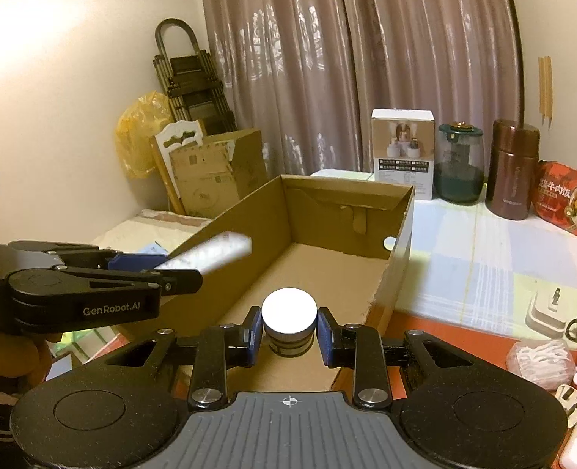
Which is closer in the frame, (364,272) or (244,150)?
(364,272)

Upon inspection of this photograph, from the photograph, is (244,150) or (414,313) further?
(244,150)

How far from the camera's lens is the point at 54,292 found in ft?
0.297

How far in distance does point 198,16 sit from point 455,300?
2335 millimetres

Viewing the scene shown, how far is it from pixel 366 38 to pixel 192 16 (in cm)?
132.8

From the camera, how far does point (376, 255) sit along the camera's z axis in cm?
43.4

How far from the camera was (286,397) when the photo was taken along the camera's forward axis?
5.6cm

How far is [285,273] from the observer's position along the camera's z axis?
44.2cm

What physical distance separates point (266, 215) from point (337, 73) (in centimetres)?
134.4

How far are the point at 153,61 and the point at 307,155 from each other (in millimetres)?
1221

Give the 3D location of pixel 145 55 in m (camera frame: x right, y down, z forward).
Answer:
(-0.903, -1.147, 1.369)

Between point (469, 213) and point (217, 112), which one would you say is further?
point (217, 112)

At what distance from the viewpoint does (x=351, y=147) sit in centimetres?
160.6

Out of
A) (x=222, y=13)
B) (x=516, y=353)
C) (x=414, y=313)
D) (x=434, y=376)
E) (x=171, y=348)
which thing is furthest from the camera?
(x=222, y=13)

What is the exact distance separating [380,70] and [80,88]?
161.9cm

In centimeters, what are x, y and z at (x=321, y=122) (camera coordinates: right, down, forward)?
(19.8, -67.8, 161.4)

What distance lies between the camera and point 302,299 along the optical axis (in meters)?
0.138

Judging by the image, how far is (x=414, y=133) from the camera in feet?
1.684

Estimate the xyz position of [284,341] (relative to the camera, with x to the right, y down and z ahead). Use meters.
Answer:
(-0.002, 0.050, 0.125)

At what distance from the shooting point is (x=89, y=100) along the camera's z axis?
116.1 cm

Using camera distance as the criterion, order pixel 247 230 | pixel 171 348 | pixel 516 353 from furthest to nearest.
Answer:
pixel 247 230, pixel 516 353, pixel 171 348

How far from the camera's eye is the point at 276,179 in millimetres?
438

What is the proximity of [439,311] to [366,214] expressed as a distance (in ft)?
0.568
